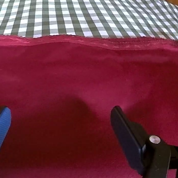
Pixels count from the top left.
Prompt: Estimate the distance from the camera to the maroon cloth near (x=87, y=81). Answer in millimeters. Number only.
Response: 164

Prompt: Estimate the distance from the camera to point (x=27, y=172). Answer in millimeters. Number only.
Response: 107

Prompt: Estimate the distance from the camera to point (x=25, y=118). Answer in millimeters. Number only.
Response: 131

